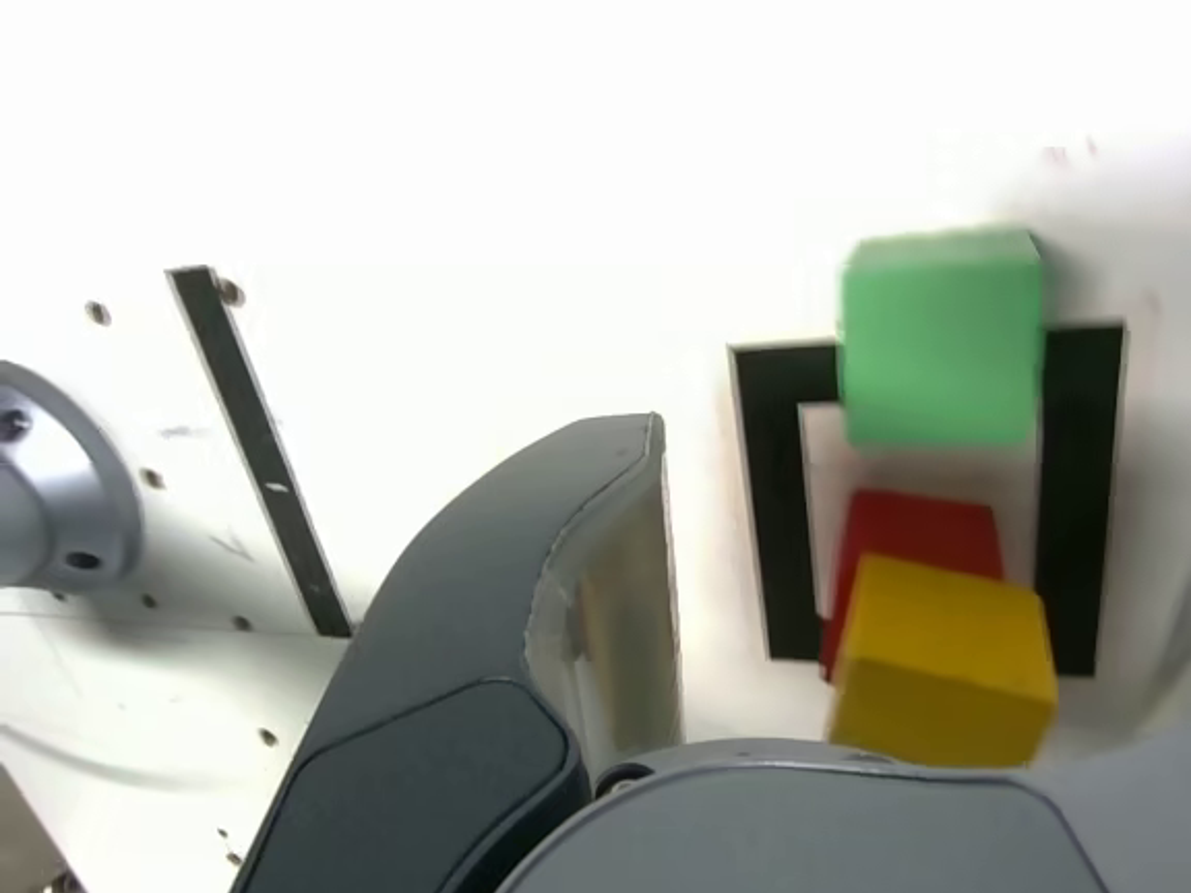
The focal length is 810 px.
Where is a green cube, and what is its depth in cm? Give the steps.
Position in the image: (939, 309)
Edge pixels: (842, 336), (1041, 336)
Size in pixels = 1041 - 842 = 199 px
Actual size ≈ 3.9 cm
Distance = focal length · actual size / size in pixels = 810 · 3.9 / 199 = 15.9 cm
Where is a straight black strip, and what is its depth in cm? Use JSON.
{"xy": [1082, 362], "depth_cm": 19.8}
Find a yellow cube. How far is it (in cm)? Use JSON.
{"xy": [943, 672], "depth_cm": 15.9}
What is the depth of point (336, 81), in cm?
22.4
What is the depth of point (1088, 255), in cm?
18.7
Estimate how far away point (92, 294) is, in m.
0.286
